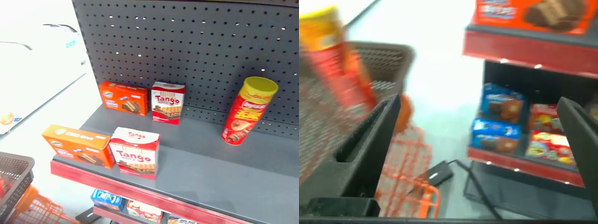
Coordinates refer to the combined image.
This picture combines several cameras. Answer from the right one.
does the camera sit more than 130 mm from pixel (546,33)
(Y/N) Y.
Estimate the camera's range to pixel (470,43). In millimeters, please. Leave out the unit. 351
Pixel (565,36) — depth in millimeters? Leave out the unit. 309
